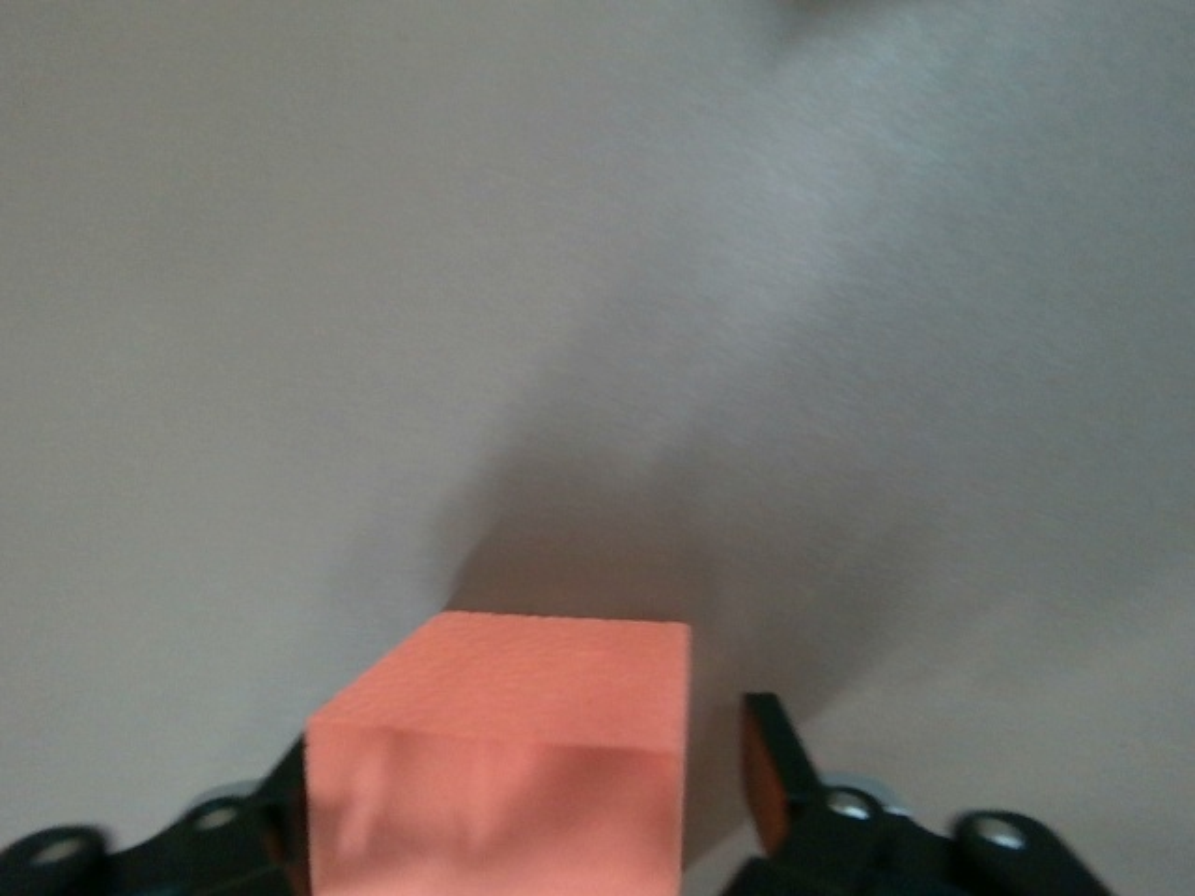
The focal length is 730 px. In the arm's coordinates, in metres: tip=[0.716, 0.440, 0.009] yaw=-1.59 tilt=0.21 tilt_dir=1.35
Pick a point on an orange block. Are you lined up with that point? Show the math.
Orange block: pixel (508, 756)
Where the gripper would land: (554, 713)
Error right in the image ~ 0.009 m, ignoring height (the point only appears left of the landing spot because of the viewpoint)
Error up in the image ~ 0.018 m, ignoring height (the point only appears below the landing spot because of the viewpoint)
Image right, in the arm's axes = (cos(yaw), sin(yaw)) = (cos(-1.59), sin(-1.59)) = (-0.019, -1.000)
Image up, in the arm's axes = (-sin(yaw), cos(yaw)) = (1.000, -0.019)
Move = error right * image right + error up * image up = 0.009 * (-0.019, -1.000) + 0.018 * (1.000, -0.019) = (0.018, -0.009) m
Target = tip + move = (0.716, 0.440) + (0.018, -0.009) = (0.734, 0.431) m
Length of the move = sqrt(0.018**2 + (-0.009)**2) = 0.02012 m
Lined up (within 0.02 m)? 0.02012 >= 0.02, so no
